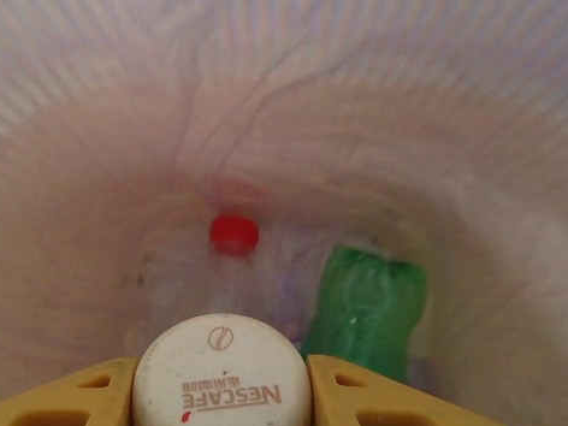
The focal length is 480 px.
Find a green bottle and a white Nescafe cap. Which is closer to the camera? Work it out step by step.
Green bottle: pixel (368, 308), depth: about 26.9 cm
White Nescafe cap: pixel (222, 416), depth: about 7.4 cm
Comparison: 7.4 < 26.9
Closer: white Nescafe cap
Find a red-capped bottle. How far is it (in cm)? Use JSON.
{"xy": [234, 234], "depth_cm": 30.3}
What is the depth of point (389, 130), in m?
0.16
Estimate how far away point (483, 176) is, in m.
0.17
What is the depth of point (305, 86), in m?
0.14
